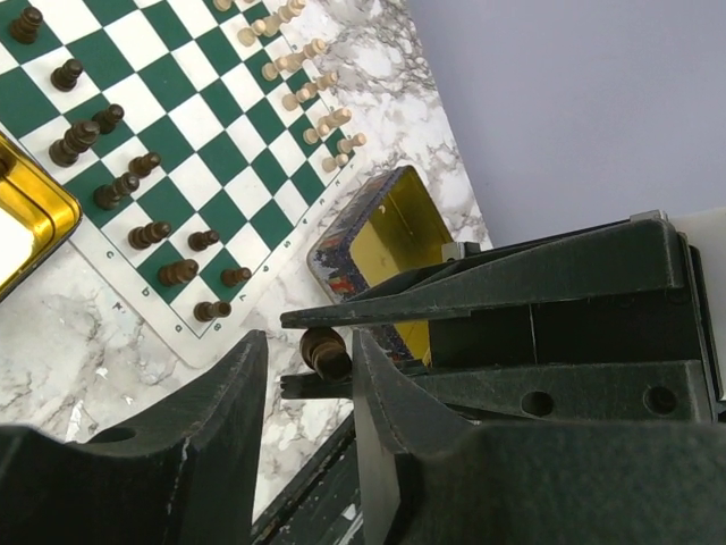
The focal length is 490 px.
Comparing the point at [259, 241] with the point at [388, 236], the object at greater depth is the point at [388, 236].
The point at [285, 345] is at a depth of 17.9 inches.
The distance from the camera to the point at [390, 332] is 19.7 inches.
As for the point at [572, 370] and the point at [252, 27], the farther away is the point at [252, 27].
